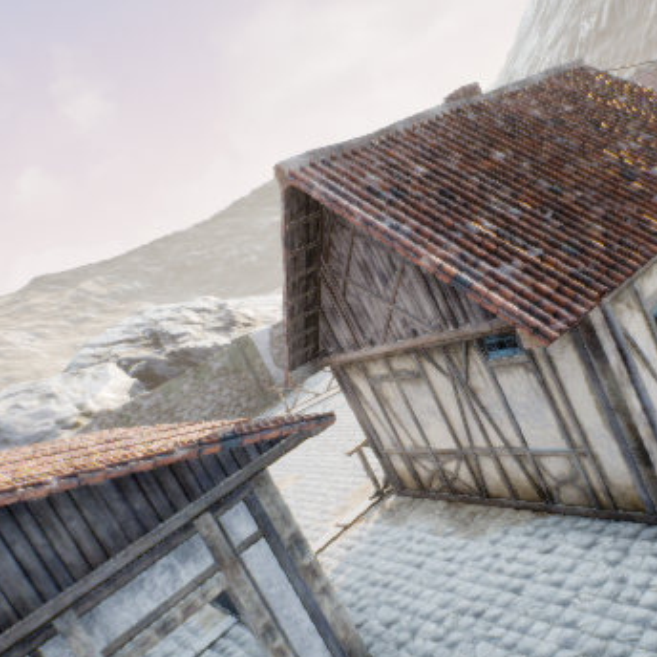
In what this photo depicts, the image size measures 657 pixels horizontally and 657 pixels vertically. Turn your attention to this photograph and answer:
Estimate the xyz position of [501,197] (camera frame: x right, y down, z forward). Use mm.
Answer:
(2349, -1763, 7959)

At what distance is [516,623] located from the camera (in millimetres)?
6827

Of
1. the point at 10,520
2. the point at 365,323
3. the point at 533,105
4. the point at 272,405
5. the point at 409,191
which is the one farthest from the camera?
the point at 272,405

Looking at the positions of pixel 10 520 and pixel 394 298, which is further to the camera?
pixel 394 298

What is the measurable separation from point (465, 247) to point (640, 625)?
4.46 metres

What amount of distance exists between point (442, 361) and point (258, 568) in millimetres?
3934

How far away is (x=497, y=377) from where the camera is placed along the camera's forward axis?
8.14 metres

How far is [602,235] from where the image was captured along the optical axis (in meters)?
7.41

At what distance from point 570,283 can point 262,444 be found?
384 cm

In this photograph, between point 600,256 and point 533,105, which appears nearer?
point 600,256

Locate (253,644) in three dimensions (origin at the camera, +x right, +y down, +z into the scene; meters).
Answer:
(-1.07, 4.77, 9.47)

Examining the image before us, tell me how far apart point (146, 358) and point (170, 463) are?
90.4 feet

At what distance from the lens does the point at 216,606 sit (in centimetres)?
1115

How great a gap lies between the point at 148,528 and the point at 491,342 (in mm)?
4619

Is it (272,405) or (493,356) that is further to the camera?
(272,405)

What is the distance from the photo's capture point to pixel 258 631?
641cm

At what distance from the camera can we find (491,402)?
8.46 metres

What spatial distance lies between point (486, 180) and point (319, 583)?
558 cm

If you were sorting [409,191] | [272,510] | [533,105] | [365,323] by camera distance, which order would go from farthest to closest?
[533,105]
[365,323]
[409,191]
[272,510]

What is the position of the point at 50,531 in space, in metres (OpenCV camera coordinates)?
(-2.36, 1.76, 5.69)

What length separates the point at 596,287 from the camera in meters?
6.56

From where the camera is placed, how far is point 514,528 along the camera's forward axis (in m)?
8.65

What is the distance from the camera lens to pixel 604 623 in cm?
611
